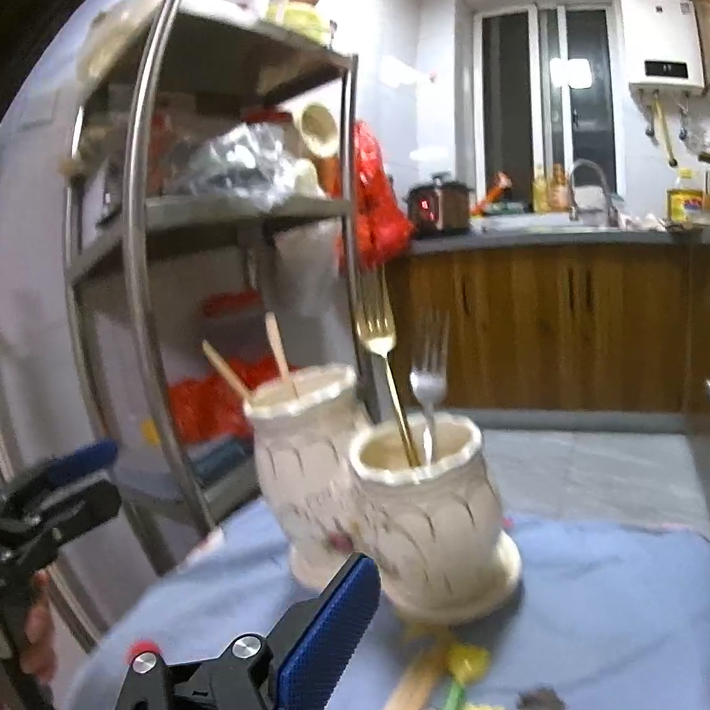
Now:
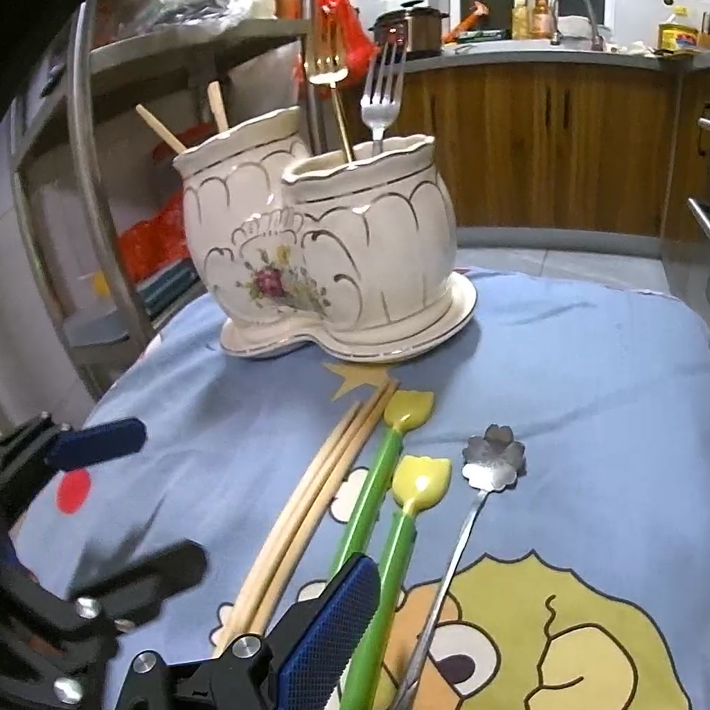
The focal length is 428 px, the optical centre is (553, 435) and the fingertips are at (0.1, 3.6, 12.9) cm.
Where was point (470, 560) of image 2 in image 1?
out of view
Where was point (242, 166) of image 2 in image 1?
[313, 439]
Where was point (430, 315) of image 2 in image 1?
[484, 583]
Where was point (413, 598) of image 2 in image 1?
out of view
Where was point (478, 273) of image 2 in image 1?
[520, 525]
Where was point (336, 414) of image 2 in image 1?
[405, 658]
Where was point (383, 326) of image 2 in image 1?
[446, 597]
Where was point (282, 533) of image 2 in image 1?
out of view
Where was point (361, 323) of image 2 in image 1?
[427, 594]
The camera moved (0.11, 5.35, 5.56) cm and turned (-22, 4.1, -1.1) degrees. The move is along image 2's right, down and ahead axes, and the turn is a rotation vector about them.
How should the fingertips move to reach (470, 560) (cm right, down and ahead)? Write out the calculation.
Same point in image 1: out of view, so can't triangulate
Depth: about 14.8 cm
Right of the camera: about -3.0 cm
Down from the camera: about 4.5 cm
From the fingertips = (right, down, depth) - fingertips = (-3.0, 4.5, 14.8) - (0.1, 3.6, 12.9) = (-3.1, 0.9, 1.9) cm
Between the fingers? no
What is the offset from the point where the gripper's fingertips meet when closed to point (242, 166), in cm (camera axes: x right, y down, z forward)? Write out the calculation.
Same point in image 1: (313, 439)
Lens distortion: too large to triangulate
Depth: about 13.8 cm
Right of the camera: about -15.5 cm
Down from the camera: about -13.4 cm
From the fingertips = (right, down, depth) - fingertips = (-15.5, -13.4, 13.8) - (0.1, 3.6, 12.9) = (-15.6, -17.0, 0.9) cm
Between the fingers? no
